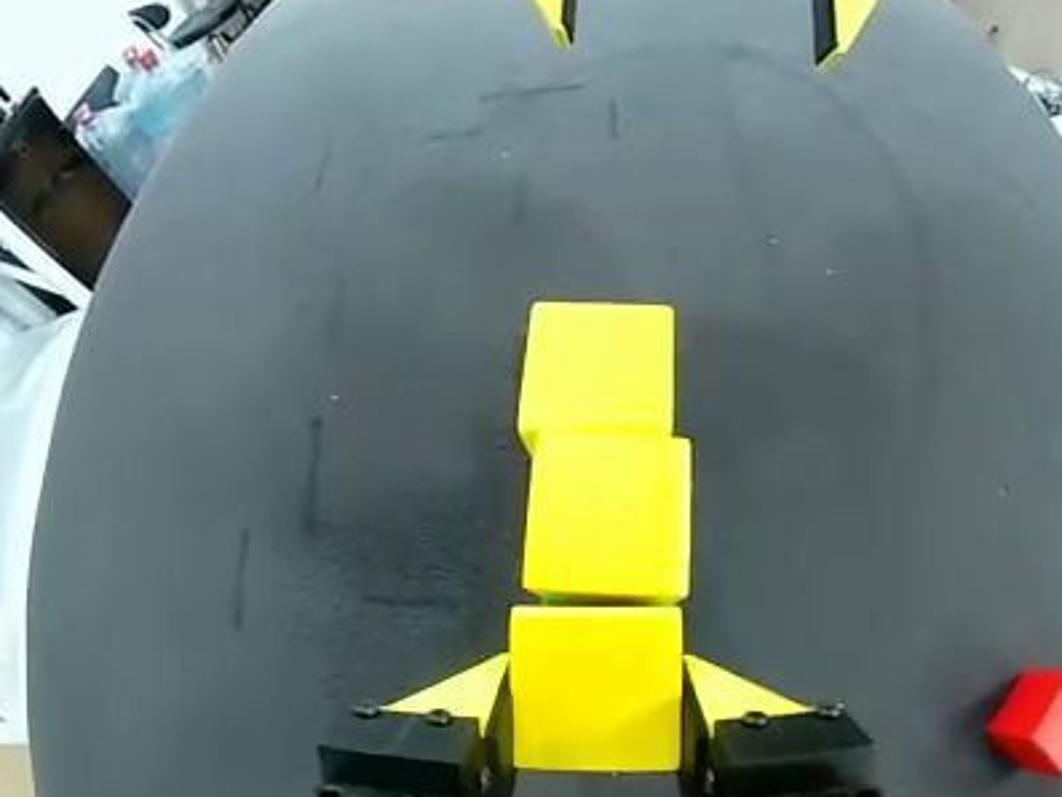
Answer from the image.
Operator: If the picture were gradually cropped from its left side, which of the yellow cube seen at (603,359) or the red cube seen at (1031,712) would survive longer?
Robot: the red cube
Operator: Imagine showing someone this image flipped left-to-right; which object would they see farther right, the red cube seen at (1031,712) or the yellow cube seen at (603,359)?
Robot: the yellow cube
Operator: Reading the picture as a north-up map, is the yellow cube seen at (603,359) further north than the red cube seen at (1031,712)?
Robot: yes
